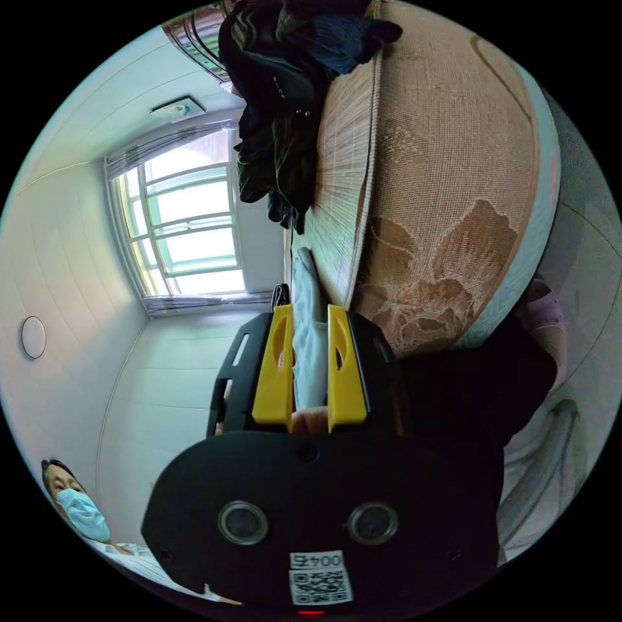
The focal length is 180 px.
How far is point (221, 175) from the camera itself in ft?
5.20

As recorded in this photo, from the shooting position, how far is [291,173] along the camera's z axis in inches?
10.12

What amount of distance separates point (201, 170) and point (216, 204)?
0.49 meters

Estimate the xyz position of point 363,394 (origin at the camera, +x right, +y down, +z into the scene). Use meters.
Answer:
(0.021, 0.032, 0.067)

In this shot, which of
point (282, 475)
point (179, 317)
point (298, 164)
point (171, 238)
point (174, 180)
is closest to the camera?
point (282, 475)

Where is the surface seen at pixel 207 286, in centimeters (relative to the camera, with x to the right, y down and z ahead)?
(-167.2, -47.0, 258.7)

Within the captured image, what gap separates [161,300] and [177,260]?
2.499ft

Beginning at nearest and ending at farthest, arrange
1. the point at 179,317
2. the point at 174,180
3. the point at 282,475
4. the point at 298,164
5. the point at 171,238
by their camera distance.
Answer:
the point at 282,475, the point at 298,164, the point at 174,180, the point at 171,238, the point at 179,317

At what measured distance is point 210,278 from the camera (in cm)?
250.8

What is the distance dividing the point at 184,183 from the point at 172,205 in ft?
1.10

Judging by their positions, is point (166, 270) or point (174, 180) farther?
point (166, 270)

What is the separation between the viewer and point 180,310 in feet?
8.22

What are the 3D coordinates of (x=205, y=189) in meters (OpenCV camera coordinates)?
(-1.283, -1.527, 1.650)

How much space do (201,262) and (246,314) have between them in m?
1.07

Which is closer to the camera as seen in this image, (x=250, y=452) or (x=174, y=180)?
(x=250, y=452)

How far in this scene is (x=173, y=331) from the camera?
92.70 inches

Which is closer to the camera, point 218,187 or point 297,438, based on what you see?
point 297,438

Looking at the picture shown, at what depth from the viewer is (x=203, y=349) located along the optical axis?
2.19 metres

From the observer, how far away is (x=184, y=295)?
2447mm

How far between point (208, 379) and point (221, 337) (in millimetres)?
681

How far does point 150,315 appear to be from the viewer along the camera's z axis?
96.76 inches

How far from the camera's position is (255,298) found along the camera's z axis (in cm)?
263.6

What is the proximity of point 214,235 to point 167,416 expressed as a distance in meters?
2.31
